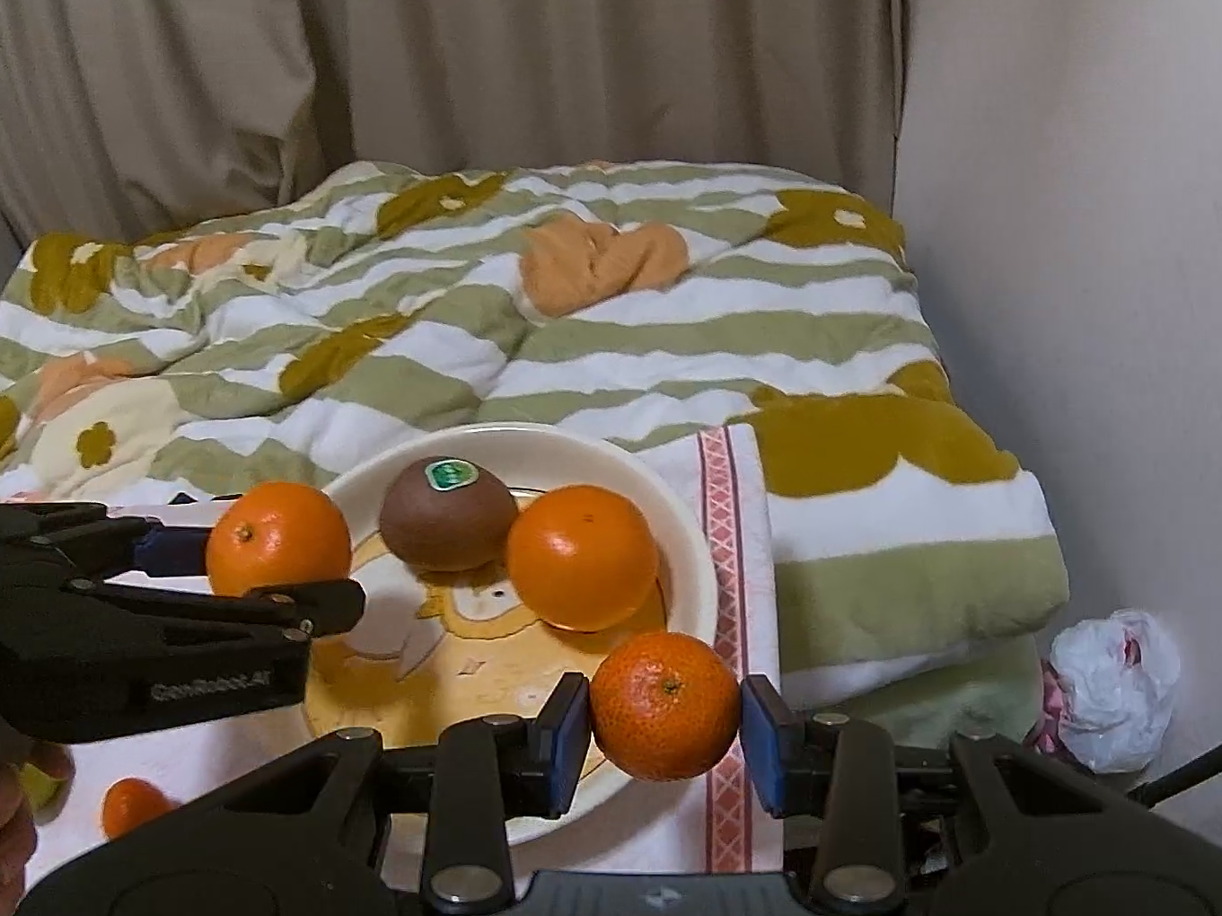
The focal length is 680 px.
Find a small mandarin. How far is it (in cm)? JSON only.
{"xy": [665, 704], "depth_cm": 12.6}
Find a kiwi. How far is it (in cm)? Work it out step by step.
Pixel: (447, 514)
Edges: (427, 572), (465, 461)
Size in pixels = sqrt((465 - 427)^2 + (572 - 461)^2) = 117 px
True size ≈ 5.1 cm
Depth = focal length * true size / size in pixels = 680 * 5.1 / 117 = 29.6 cm
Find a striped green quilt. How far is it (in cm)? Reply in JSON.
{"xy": [472, 339], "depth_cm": 69.8}
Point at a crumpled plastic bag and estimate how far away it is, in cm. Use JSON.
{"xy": [1114, 689], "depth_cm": 51.1}
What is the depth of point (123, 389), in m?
0.682
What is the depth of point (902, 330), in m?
0.694
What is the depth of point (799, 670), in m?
0.444
